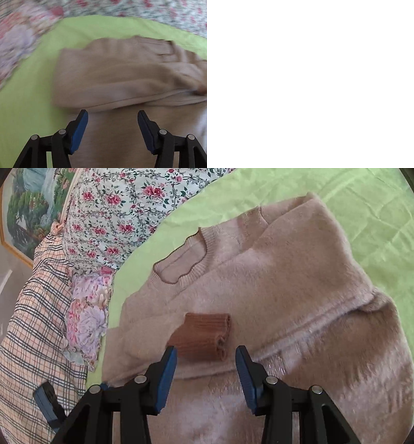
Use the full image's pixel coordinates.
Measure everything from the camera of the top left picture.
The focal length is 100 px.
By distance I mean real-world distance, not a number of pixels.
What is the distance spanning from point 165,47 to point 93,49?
0.23m

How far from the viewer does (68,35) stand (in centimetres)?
31.6

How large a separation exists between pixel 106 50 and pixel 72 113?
0.512 ft

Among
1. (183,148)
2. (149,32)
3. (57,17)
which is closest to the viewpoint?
(183,148)

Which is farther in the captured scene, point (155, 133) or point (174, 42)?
point (174, 42)

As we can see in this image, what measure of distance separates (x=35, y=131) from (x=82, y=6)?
0.46 meters

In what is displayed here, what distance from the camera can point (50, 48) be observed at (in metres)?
0.29

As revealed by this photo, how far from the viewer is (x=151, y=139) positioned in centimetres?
6.3

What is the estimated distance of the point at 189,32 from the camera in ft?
1.10

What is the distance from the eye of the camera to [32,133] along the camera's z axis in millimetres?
132

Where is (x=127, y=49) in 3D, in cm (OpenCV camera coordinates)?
(6.1, -8.8, 24.9)

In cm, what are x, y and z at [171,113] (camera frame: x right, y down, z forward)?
(12.0, 5.3, 14.7)

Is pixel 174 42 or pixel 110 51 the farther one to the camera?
pixel 174 42

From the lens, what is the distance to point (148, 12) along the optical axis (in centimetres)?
33.0

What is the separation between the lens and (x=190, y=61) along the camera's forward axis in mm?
248

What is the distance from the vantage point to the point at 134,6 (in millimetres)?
324

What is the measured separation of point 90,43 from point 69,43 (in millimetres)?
91
